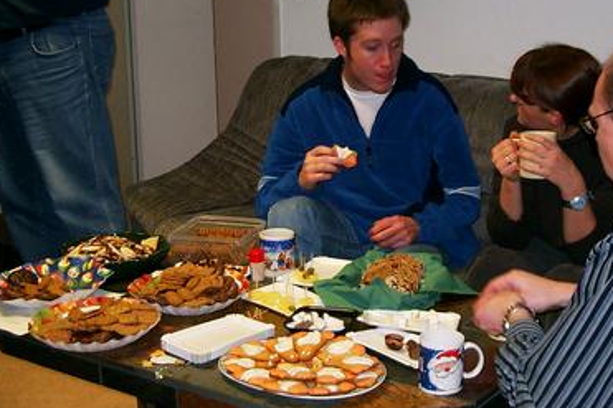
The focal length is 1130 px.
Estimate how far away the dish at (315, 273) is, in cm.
255.0
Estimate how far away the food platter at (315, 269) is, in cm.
255.0
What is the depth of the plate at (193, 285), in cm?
238.0
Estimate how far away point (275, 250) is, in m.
2.545
